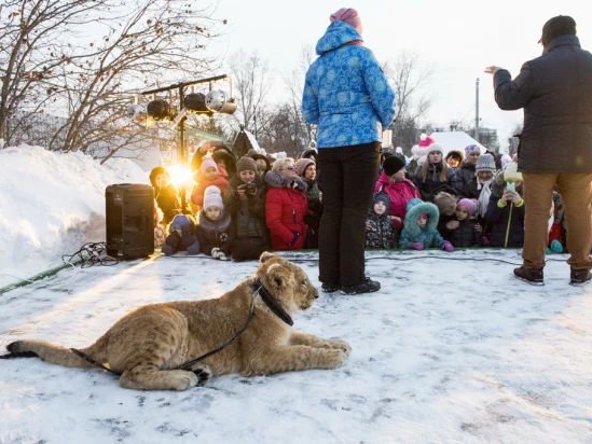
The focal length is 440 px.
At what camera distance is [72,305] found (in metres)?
4.04

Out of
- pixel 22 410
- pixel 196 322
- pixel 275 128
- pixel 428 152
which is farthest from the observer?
pixel 275 128

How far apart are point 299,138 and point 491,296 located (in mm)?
31520

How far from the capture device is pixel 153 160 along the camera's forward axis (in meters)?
12.2

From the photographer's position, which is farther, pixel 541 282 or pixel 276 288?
pixel 541 282

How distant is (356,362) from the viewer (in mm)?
2714

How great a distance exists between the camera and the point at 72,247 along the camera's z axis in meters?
6.46

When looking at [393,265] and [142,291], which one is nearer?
[142,291]

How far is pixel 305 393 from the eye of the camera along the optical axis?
233 cm

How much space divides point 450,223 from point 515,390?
4625 millimetres

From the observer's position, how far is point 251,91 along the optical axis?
34231mm

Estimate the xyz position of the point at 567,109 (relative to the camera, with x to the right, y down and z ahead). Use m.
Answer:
(2.53, -1.05, 4.07)

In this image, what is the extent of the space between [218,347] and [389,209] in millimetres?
4636

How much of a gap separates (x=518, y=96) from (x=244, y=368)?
3549mm

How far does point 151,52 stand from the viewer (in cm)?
893

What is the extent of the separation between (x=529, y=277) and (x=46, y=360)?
426 centimetres

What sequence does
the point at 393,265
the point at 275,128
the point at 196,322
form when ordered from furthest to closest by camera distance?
the point at 275,128 → the point at 393,265 → the point at 196,322

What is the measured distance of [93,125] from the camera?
30.4 feet

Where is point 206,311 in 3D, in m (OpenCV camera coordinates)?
(-0.56, 0.56, 2.73)

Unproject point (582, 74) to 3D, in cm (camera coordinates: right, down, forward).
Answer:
(264, -135, 403)

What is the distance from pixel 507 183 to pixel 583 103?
2.28 m

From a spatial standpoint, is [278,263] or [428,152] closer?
[278,263]

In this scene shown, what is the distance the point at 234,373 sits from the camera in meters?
2.64
